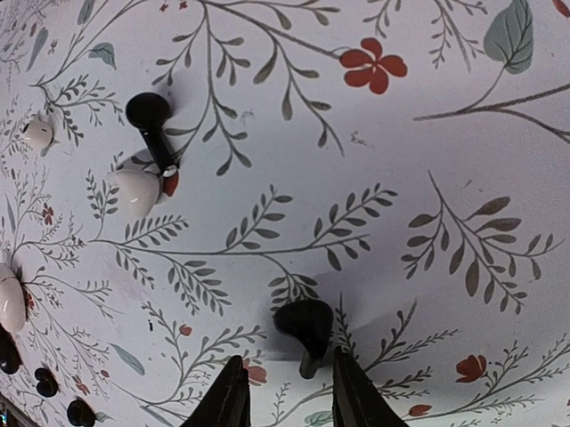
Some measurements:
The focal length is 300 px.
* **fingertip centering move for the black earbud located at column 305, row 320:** 0.5 cm right / 1.7 cm up.
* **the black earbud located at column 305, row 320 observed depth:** 9.2 cm.
